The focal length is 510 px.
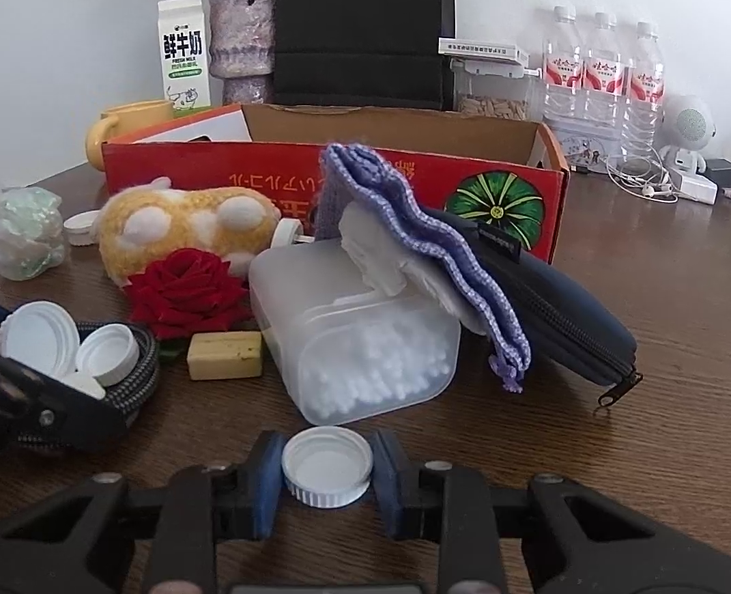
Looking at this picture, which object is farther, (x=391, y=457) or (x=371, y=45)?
(x=371, y=45)

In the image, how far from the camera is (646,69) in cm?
59.1

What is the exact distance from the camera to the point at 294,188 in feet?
1.023

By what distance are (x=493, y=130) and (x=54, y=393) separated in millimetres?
449

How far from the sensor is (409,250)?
0.528 ft

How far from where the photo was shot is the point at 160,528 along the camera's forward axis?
0.221ft

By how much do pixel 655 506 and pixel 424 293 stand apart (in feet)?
0.372

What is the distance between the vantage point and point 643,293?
296mm

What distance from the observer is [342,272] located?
0.666 ft

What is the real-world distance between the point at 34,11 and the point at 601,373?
1349 mm

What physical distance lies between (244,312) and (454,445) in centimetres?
11.4

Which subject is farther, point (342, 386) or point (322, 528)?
point (342, 386)

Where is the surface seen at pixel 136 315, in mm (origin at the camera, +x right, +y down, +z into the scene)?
(-103, 7, 213)

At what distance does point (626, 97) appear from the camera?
24.35 inches

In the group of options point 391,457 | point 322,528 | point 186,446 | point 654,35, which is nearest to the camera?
point 391,457

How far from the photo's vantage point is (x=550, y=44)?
645mm

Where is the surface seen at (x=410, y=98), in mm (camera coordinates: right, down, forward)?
(64, -272, 659)

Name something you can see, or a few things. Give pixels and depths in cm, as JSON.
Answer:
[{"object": "dark zip case", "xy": [552, 298], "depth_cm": 16.7}, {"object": "white bottle cap", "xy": [327, 465], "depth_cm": 14.3}]
